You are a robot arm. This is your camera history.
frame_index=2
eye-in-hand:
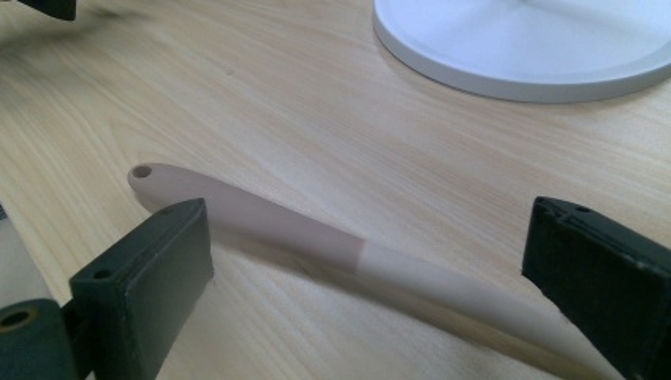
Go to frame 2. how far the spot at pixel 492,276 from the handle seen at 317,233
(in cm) 7.1
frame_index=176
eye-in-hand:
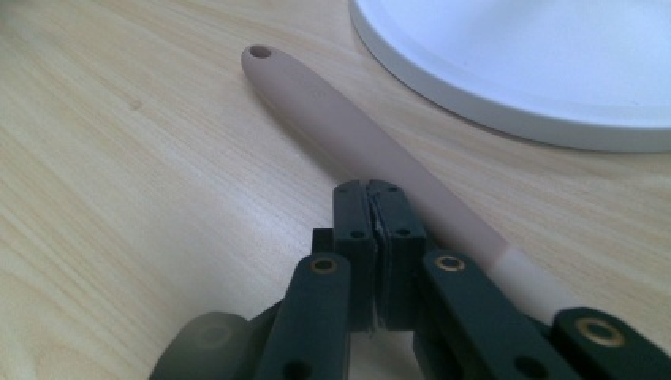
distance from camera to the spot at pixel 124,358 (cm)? 10.0
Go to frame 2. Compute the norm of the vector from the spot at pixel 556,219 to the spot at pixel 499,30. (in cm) 18.4
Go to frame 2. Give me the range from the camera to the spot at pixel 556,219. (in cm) 7.9
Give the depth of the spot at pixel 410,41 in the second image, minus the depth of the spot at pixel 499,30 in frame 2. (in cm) -7.4
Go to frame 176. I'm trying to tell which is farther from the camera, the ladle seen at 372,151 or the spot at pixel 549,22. spot at pixel 549,22
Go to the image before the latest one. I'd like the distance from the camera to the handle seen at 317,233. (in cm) 13.9
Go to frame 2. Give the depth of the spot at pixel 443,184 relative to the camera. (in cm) 16.4
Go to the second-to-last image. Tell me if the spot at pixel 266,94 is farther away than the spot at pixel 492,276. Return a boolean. True
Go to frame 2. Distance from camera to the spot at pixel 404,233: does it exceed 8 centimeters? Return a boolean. True
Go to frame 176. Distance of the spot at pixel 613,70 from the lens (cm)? 12.8
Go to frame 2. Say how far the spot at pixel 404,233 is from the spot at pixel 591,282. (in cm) 8.2
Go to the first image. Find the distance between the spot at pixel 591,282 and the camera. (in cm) 7.2
